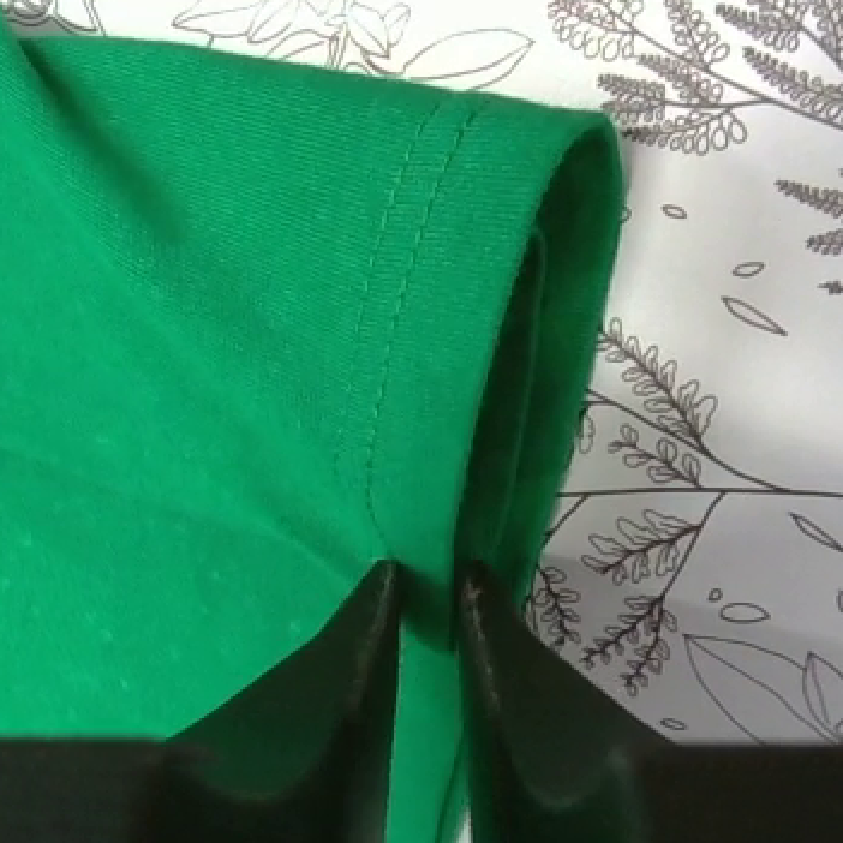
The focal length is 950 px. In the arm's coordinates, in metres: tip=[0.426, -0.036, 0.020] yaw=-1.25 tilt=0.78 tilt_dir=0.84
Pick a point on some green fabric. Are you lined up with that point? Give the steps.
Green fabric: pixel (80, 351)
Where the gripper would land if lowered vertically: (426, 581)
Gap right in the image ≈ -0.068 m
Gap up in the image ≈ 0.033 m
Image right, in the arm's axes = (cos(yaw), sin(yaw)) = (cos(-1.25), sin(-1.25)) = (0.315, -0.949)
Image up, in the arm's axes = (-sin(yaw), cos(yaw)) = (0.949, 0.315)
Move = gap right × image right + gap up × image up = -0.068 × (0.315, -0.949) + 0.033 × (0.949, 0.315) = (0.010, 0.075) m
New position = tip + move = (0.426, -0.036) + (0.010, 0.075) = (0.436, 0.039) m
Length of the move = √(0.010² + 0.075²) = 0.076 m
Lined up (within 0.02 m)? 0.076 ≥ 0.02, so no
